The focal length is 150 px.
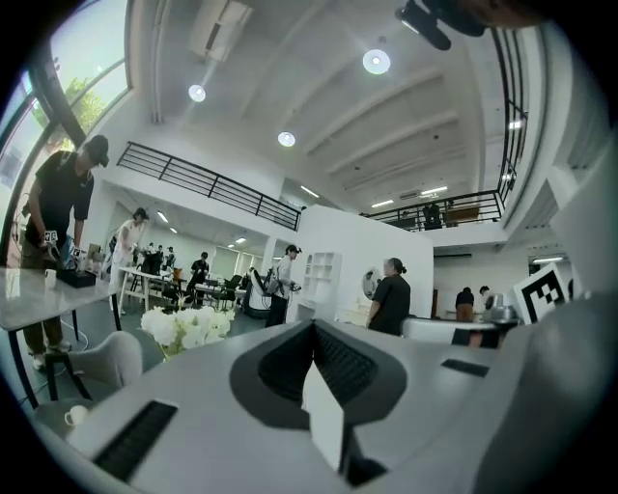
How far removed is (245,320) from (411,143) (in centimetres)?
739.9

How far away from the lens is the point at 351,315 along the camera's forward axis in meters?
2.230

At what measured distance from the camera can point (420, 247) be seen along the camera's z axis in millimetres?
2072

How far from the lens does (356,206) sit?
720.7 cm

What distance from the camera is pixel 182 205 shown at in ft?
9.691

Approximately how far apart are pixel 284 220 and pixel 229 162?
2585 mm

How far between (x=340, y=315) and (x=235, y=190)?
430.2 centimetres

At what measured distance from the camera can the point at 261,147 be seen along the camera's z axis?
442.1cm

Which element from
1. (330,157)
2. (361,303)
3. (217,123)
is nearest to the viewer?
(361,303)

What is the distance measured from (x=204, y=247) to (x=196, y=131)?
539.9 centimetres

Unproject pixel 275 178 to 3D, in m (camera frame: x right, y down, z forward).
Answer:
(-1.162, -2.413, 4.774)

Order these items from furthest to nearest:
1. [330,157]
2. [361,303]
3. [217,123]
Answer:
[330,157], [217,123], [361,303]

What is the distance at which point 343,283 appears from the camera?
3.025m

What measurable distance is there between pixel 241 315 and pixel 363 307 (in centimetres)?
276.5

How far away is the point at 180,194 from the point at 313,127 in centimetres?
473.4

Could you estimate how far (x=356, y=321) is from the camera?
7.002ft

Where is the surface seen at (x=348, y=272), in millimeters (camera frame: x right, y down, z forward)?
(829, 529, 3007)

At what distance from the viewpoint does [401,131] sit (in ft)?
11.823

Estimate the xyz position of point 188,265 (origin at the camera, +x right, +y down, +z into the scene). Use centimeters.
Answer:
(-610.6, 92.6, 618.6)

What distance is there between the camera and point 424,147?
3820mm

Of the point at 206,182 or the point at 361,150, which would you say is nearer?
the point at 206,182

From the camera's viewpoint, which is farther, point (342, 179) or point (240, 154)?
point (342, 179)

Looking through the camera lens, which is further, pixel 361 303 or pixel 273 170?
pixel 273 170
